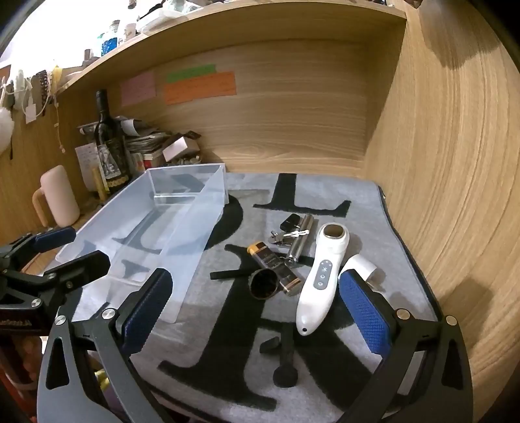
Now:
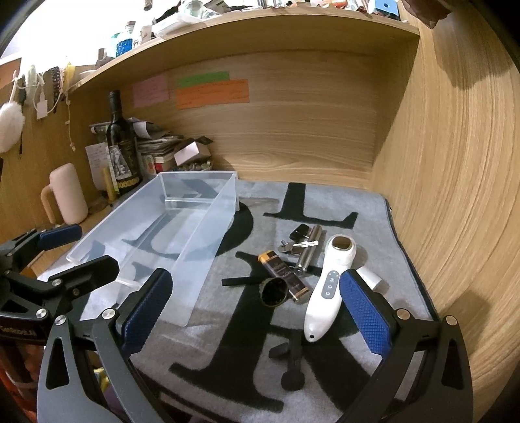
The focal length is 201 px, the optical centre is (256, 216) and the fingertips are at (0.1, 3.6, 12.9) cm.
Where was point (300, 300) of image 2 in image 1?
[291, 292]
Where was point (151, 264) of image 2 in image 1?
[140, 260]
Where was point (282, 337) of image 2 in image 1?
[274, 331]
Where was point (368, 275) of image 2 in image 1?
[363, 263]
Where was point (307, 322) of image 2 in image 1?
[299, 315]
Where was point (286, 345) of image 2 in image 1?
[278, 339]
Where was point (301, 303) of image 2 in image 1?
[293, 294]
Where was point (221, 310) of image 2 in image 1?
[210, 304]
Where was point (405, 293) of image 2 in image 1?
[402, 281]
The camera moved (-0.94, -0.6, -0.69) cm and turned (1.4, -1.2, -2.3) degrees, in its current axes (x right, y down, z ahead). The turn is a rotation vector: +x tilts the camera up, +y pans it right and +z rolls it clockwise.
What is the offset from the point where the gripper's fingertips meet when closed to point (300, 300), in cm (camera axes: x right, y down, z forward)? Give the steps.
Match in image 1: (291, 292)
Lens distortion: small
Corrected for the turn = (291, 292) rotated by (-1.4, 1.2, 2.3) degrees = (292, 299)
Shift in x = 292 - 300 = -8 px, too small to triangulate
Depth ≈ 18.8 cm
Right of the camera ≈ 4.5 cm
Down from the camera ≈ 8.6 cm
Offset = (right, down, depth) - fingertips = (4.5, 8.6, 18.8) - (0.1, 3.6, 12.9) = (4.4, 5.0, 5.9) cm
Is that point where the fingertips would close? no
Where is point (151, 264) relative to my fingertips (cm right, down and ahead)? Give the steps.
Match in image 1: (140, 260)
Lens distortion: too large to triangulate
Depth ≈ 23.7 cm
Right of the camera ≈ -14.1 cm
Down from the camera ≈ 6.4 cm
Offset = (right, down, depth) - fingertips = (-14.1, 6.4, 23.7) - (0.1, 3.6, 12.9) = (-14.2, 2.8, 10.8) cm
Is that point where the fingertips would close? no
